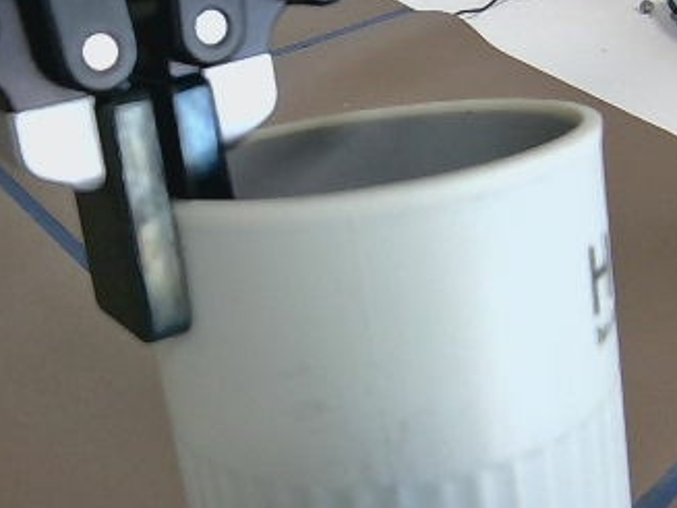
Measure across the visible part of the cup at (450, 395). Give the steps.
Physical size: about 6.9 cm
Edges: (172, 418), (620, 381)
Size in pixels = sqrt((620 - 172)^2 + (418 - 381)^2) = 450 px
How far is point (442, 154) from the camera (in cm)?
17.4
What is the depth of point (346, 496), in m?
0.13
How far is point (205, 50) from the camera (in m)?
0.13
